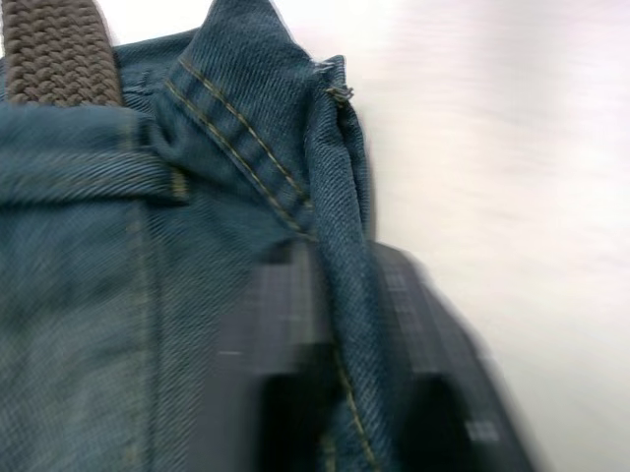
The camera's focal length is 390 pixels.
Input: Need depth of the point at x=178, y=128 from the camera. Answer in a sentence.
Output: The image puts the point at x=178, y=128 at a depth of 10.5 cm.
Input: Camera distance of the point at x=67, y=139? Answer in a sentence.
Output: The estimated depth of the point at x=67, y=139 from the camera is 10.5 cm.
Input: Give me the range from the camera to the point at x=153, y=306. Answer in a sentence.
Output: The range from the camera to the point at x=153, y=306 is 9.1 cm.
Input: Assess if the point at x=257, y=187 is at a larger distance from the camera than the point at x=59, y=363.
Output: yep
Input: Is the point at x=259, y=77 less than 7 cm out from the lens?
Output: nope
